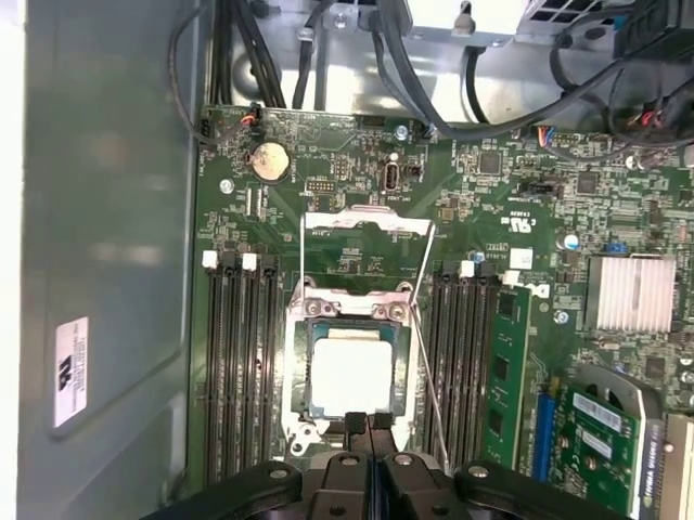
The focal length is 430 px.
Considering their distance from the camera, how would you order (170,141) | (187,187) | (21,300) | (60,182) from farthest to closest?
1. (187,187)
2. (170,141)
3. (60,182)
4. (21,300)

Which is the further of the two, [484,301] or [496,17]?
[484,301]

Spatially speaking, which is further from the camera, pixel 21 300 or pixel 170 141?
pixel 170 141

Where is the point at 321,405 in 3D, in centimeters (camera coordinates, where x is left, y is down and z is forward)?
(1.3, 7.8, 23.8)

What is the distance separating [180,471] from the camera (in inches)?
9.51

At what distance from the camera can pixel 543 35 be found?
25.5 cm

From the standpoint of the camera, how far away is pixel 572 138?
0.802 ft

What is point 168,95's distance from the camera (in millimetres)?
194

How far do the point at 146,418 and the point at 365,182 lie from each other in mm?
161

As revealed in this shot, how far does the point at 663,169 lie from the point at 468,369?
16.3cm

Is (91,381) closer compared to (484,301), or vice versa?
(91,381)

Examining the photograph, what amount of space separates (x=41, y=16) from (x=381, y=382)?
8.13 inches

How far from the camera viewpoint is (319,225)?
9.43 inches

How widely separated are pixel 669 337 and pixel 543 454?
103 millimetres

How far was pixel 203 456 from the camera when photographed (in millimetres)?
242

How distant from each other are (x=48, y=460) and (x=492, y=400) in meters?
0.202

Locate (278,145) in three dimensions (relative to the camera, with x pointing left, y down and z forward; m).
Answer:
(0.036, -0.064, 0.231)

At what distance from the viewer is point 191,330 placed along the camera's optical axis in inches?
9.43

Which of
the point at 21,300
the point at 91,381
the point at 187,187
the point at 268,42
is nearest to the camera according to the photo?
the point at 21,300

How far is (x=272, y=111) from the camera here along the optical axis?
0.236m

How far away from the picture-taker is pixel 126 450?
0.173m

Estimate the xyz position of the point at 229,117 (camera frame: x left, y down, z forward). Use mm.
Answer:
(63, -81, 235)

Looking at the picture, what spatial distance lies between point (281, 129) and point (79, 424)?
0.169 m
